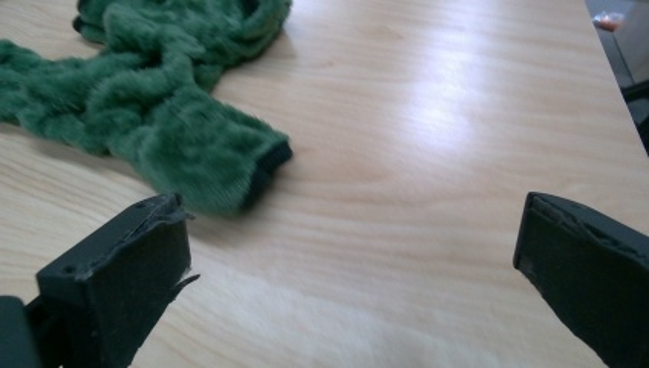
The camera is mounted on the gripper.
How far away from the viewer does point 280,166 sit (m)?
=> About 0.19 m from the camera.
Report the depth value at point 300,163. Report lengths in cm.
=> It's roughly 20 cm from the lens.
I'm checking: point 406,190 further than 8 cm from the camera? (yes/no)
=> yes
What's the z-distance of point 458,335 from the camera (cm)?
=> Around 14 cm.
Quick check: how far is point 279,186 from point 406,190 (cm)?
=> Around 7 cm, point to point.
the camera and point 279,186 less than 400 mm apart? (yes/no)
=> yes
